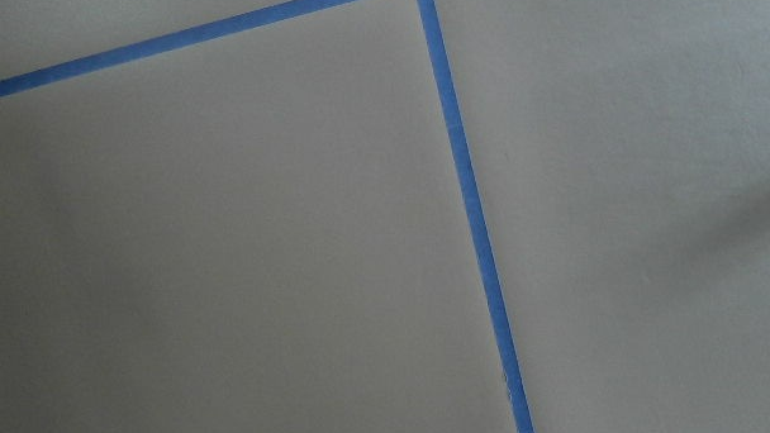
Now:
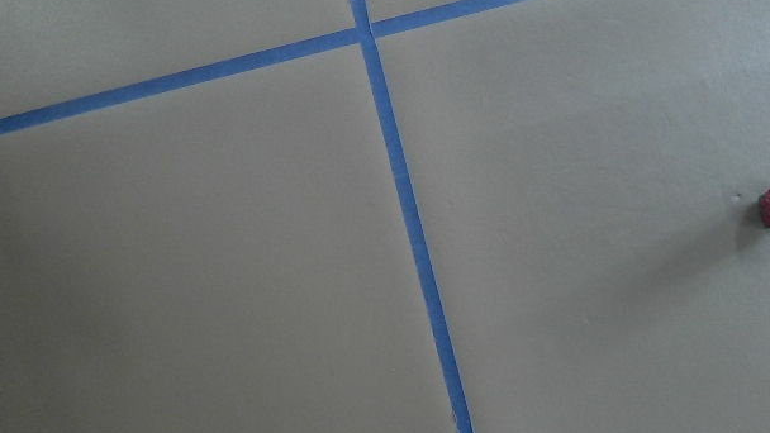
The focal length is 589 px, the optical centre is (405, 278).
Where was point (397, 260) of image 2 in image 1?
[448, 213]
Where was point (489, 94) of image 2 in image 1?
[549, 39]
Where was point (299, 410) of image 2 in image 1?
[347, 366]
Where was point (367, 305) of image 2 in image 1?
[417, 260]
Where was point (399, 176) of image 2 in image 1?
[452, 126]
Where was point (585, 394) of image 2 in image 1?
[643, 355]
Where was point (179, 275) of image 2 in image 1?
[227, 227]
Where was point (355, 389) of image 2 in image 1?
[403, 345]
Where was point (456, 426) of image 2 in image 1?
[507, 385]
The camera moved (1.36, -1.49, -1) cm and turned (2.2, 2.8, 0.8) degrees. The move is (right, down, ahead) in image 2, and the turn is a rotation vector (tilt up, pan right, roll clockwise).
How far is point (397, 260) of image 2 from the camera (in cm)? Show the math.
In image 1: (448, 213)
Lens distortion: small
With the camera's turn undone = (448, 213) rotated by (-2.2, -2.8, -0.8) degrees = (418, 236)
Shift in y = 236 - 260 = -24 px
Pixels from centre = 236 - 278 = -42 px
Depth = (focal length * move down - pixels from centre * move ahead) / shift = (589 * (-1.49) - (-42) * (-1)) / (-24) = (-877.61 - 42) / (-24) = -919.61 / (-24) = 38.3 cm
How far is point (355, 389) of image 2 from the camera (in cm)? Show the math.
In image 1: (403, 345)
Lens distortion: small
With the camera's turn undone = (403, 345) rotated by (-2.2, -2.8, -0.8) degrees = (375, 368)
Shift in y = 368 - 389 = -21 px
Pixels from centre = 368 - 278 = 90 px
Depth = (focal length * move down - pixels from centre * move ahead) / shift = (589 * (-1.49) - 90 * (-1)) / (-21) = (-877.61 - (-90)) / (-21) = -787.61 / (-21) = 37.5 cm
